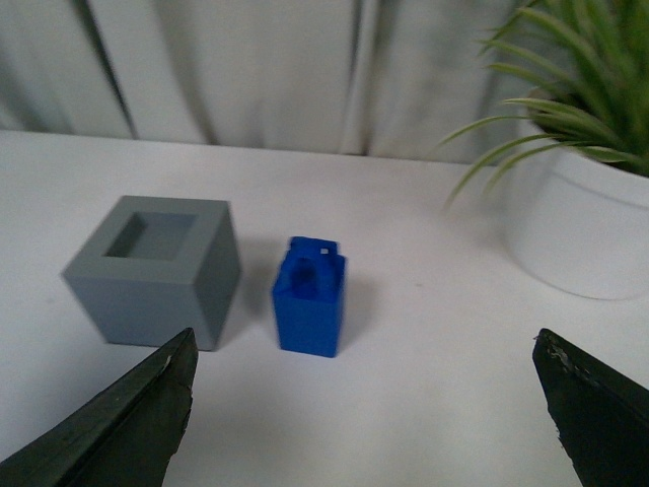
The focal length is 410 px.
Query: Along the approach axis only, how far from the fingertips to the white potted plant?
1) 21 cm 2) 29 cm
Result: 1) 21 cm
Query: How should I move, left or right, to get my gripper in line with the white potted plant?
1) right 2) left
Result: 1) right
